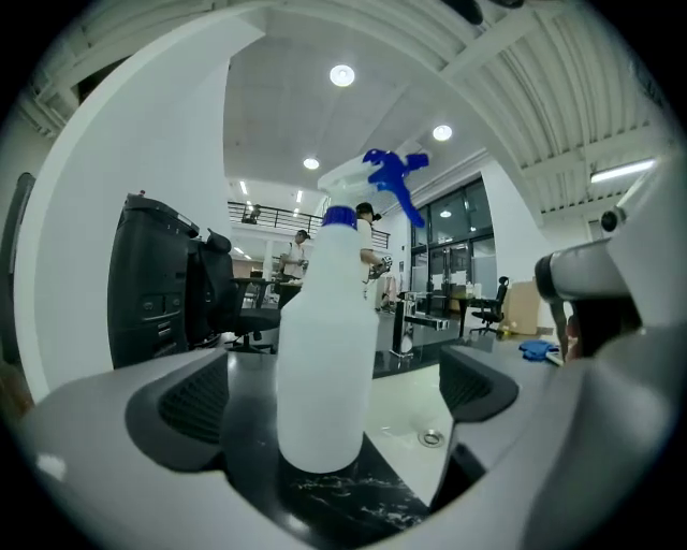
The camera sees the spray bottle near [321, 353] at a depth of 4 in.
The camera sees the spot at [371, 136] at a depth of 153 in.
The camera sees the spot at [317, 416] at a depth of 4 in.
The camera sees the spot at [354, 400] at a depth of 4 in.
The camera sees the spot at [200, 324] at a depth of 34 in.
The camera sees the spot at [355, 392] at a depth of 4 in.
